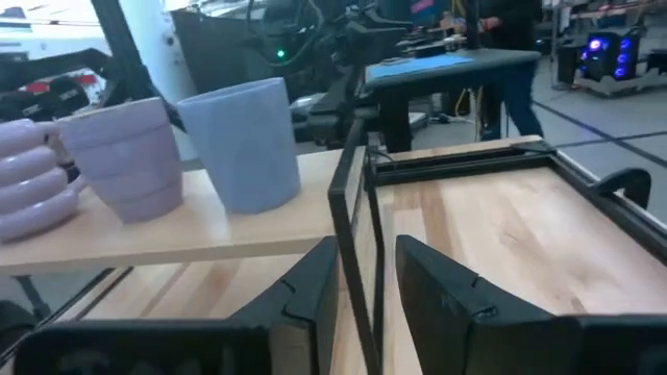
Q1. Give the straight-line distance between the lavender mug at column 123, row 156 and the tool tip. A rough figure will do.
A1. About 26 cm.

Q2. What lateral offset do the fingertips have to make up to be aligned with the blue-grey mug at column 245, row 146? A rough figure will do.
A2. 8 cm left.

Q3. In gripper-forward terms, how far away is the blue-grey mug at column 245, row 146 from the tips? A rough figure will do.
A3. About 16 cm.

